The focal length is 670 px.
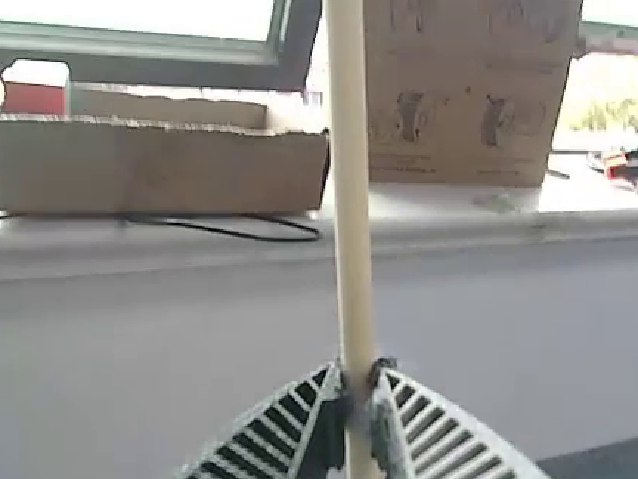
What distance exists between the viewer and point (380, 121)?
51.0 centimetres

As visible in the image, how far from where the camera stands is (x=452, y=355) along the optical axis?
0.546m

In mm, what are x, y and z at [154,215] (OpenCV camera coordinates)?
(-95, -14, 397)

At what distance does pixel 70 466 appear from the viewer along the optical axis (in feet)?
1.471

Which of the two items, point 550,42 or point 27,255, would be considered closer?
point 27,255

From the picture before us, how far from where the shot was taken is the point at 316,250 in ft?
1.461

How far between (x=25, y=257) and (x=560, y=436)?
0.511 metres

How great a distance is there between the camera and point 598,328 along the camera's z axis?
60.2cm

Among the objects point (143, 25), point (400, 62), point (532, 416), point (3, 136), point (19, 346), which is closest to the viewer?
point (3, 136)

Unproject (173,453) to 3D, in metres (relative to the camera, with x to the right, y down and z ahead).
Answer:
(-0.102, 0.151, 0.475)

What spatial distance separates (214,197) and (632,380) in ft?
1.588

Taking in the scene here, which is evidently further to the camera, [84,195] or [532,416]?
[532,416]

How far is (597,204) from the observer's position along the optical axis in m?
0.533

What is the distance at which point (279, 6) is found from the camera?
0.780 m

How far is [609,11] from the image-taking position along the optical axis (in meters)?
1.049

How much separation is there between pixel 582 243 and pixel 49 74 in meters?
0.418

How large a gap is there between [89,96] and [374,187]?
0.687 feet

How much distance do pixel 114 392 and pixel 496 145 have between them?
13.51 inches

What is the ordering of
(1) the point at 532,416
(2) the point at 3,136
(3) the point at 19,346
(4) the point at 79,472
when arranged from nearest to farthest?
(2) the point at 3,136, (3) the point at 19,346, (4) the point at 79,472, (1) the point at 532,416

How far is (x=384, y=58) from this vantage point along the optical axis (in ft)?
1.618

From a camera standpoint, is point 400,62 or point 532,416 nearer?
point 400,62

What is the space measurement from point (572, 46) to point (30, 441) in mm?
481

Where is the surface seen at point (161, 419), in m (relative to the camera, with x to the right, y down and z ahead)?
(-0.107, 0.123, 0.462)
